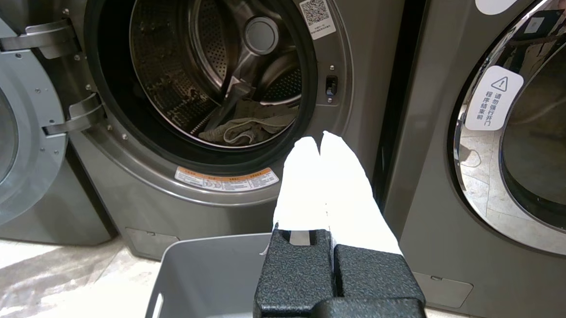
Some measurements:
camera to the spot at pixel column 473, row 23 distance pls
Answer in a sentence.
The depth at the spot at pixel column 473, row 23 is 16.3 inches.
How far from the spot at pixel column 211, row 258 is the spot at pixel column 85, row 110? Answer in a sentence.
The real-world distance between the spot at pixel column 85, row 110 and the spot at pixel column 211, row 258 is approximately 15.9 inches.
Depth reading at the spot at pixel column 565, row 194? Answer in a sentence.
The distance between the camera and the spot at pixel column 565, row 194 comes out to 21.0 inches.
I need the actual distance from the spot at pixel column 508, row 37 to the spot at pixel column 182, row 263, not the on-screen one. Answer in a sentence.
The direct distance between the spot at pixel column 508, row 37 and the spot at pixel column 182, row 263 works out to 27.3 inches.
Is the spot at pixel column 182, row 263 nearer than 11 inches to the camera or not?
No.
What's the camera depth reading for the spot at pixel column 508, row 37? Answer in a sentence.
In camera coordinates, the spot at pixel column 508, row 37 has a depth of 16.1 inches.
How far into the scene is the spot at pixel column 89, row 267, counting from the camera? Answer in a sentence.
Measured from the camera, the spot at pixel column 89, row 267 is 37.4 inches away.
